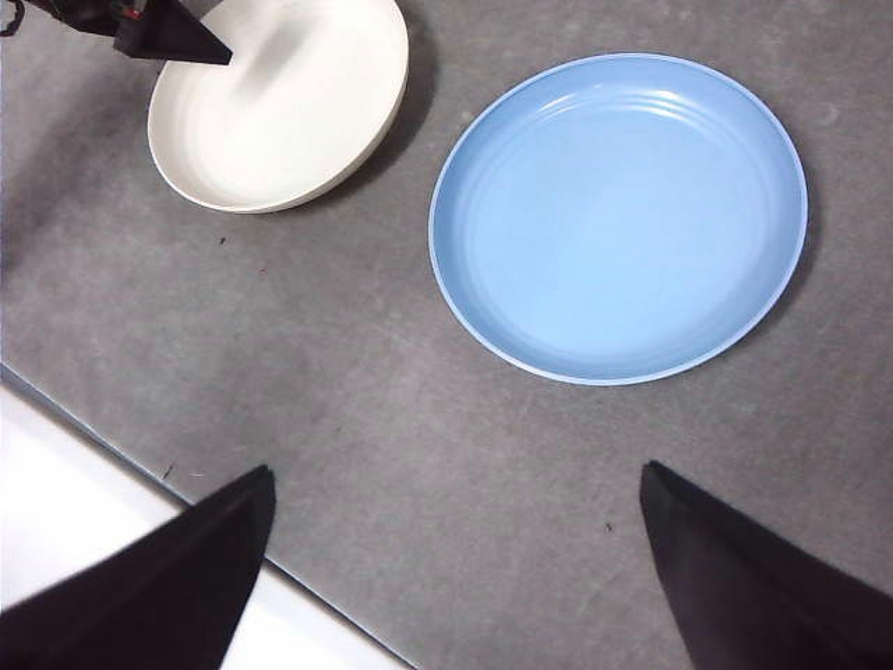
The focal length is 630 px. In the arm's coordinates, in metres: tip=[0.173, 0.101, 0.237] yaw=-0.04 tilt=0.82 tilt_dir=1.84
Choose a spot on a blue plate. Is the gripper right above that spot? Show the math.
Blue plate: pixel (620, 217)
Going straight down, the gripper lands at: (589, 553)
Offset right in the picture ≈ 0.032 m
Offset up in the picture ≈ 0.183 m
Picture right, in the arm's axes = (cos(yaw), sin(yaw)) = (cos(-0.04), sin(-0.04)) = (0.999, -0.040)
Picture up, in the arm's axes = (-sin(yaw), cos(yaw)) = (0.040, 0.999)
Move = offset right × picture right + offset up × picture up = 0.032 × (0.999, -0.040) + 0.183 × (0.040, 0.999) = (0.039, 0.182) m
Goal = tip + move = (0.173, 0.101) + (0.039, 0.182) = (0.212, 0.283) m
Length of the move = √(0.039² + 0.182²) = 0.186 m
Lined up (within 0.02 m)? 0.186 ≥ 0.02, so no
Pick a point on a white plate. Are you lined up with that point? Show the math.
White plate: pixel (278, 105)
Going straight down, the gripper lands at: (589, 553)
Offset right in the picture ≈ -0.196 m
Offset up in the picture ≈ 0.306 m
Picture right, in the arm's axes = (cos(yaw), sin(yaw)) = (cos(-0.04), sin(-0.04)) = (0.999, -0.040)
Picture up, in the arm's axes = (-sin(yaw), cos(yaw)) = (0.040, 0.999)
Move = offset right × picture right + offset up × picture up = -0.196 × (0.999, -0.040) + 0.306 × (0.040, 0.999) = (-0.184, 0.314) m
Goal = tip + move = (0.173, 0.101) + (-0.184, 0.314) = (-0.011, 0.415) m
Length of the move = √((-0.184)² + 0.314²) = 0.364 m
Lined up (within 0.02 m)? 0.364 ≥ 0.02, so no
